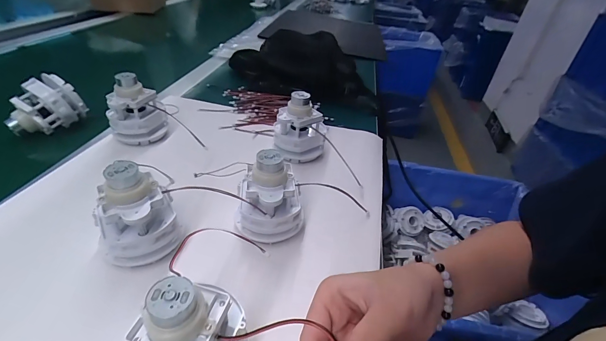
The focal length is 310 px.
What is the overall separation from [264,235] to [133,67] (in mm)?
1188

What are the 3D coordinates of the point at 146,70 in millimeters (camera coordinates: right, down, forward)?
(-604, -387, 1189)

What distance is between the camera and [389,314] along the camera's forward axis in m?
0.168

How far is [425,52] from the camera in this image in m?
1.971

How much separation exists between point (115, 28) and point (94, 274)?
1.031 meters

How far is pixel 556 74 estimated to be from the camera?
223.3cm

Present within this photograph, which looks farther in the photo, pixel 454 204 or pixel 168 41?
pixel 168 41

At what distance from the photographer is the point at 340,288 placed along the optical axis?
0.200 metres

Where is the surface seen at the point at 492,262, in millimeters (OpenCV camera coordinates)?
(171, 82, 276)

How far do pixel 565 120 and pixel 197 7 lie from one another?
2.196 m

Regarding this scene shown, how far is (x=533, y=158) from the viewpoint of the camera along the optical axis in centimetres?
173.5

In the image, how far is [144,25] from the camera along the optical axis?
3.410 feet

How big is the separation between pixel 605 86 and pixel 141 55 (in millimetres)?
2003

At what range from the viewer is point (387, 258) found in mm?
667

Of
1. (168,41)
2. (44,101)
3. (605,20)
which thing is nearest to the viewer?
(44,101)

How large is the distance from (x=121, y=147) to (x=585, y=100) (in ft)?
6.607

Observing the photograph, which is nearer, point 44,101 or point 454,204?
point 44,101

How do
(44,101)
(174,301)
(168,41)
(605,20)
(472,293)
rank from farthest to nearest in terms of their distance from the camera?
(605,20) > (168,41) > (44,101) > (472,293) > (174,301)

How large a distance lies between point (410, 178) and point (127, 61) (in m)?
1.098

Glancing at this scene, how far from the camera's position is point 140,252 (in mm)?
251

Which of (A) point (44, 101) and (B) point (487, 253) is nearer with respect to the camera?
(B) point (487, 253)

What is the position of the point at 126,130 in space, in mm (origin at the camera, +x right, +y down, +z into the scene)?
(-223, -50, 390)

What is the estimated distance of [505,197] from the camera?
2.482 ft
